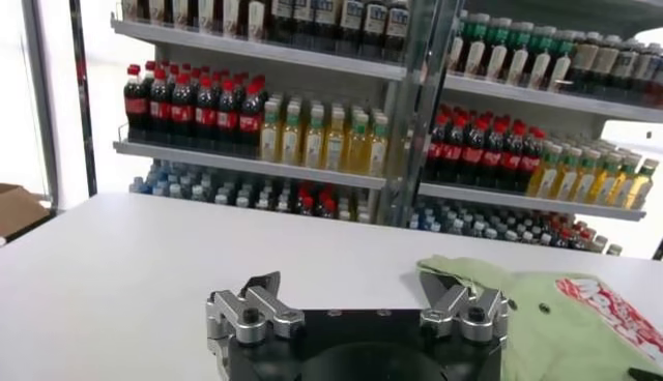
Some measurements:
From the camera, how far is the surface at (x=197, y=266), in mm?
445 millimeters or so.

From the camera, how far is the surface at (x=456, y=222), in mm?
1241 millimeters or so.

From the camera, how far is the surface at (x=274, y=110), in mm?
1088 millimeters or so.

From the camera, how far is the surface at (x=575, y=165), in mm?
1185 millimeters or so.

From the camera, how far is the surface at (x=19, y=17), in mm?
1542 millimeters or so.

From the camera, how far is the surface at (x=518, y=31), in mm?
1073 millimeters or so.

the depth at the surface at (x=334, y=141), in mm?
1118 millimeters or so.

